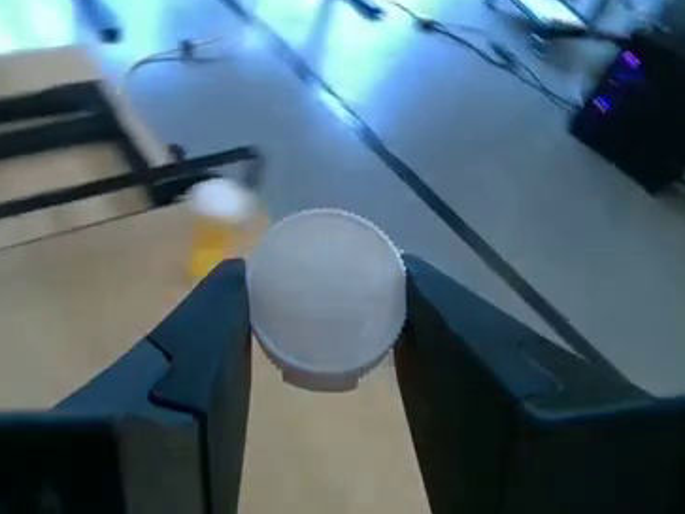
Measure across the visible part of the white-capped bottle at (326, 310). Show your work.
Actual size ≈ 2.8 cm
Edge pixels: (326, 208), (326, 390)
Apparent size = 390 - 208 = 182 px
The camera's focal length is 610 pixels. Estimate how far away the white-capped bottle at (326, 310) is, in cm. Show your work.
Distance = focal length · actual size / apparent size = 610 · 2.8 / 182 = 9.4 cm
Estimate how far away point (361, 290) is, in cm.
9.5
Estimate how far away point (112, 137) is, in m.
0.637
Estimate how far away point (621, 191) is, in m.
2.373
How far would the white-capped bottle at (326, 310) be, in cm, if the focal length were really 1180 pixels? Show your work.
Distance = focal length · actual size / apparent size = 1180 · 2.8 / 182 = 18.2 cm
